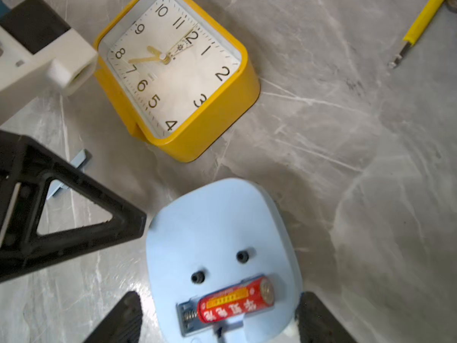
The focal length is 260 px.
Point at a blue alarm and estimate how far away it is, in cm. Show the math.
Position in the image: (209, 225)
Edge pixels: (150, 287), (293, 248)
Span in pixels = √((293 - 150)² + (287 - 248)²) = 148 px
Physical span ≈ 9.2 cm
Depth = focal length × physical span / span in pixels = 260 × 9.2 / 148 = 16.2 cm
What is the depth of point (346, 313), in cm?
15.8
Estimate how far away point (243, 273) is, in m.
0.147
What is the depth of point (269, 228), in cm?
14.9
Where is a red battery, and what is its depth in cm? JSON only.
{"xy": [235, 303], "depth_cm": 13.4}
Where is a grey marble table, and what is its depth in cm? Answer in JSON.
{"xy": [406, 208], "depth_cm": 16.2}
